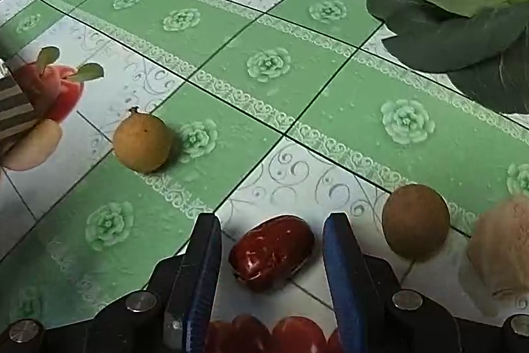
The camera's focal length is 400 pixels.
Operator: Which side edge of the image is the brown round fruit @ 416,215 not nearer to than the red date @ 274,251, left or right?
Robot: left
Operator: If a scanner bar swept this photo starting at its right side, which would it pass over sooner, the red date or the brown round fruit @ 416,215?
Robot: the brown round fruit
